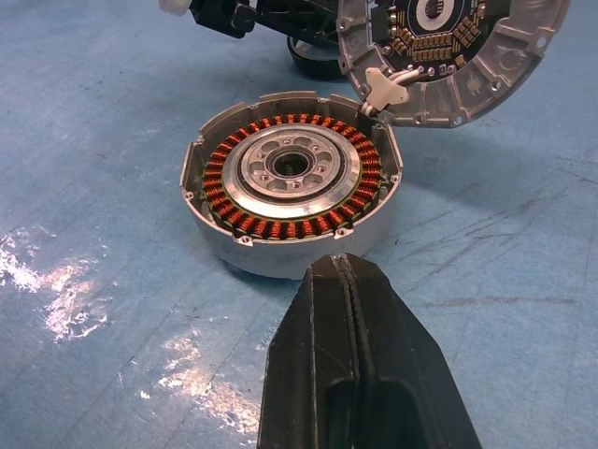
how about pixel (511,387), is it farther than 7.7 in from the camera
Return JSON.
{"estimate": false}
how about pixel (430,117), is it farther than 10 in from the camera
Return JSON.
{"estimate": false}
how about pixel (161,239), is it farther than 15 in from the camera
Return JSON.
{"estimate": false}
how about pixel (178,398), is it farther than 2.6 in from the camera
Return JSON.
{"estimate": true}
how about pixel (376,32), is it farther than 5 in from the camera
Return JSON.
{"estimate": true}
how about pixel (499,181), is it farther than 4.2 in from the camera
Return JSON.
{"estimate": true}
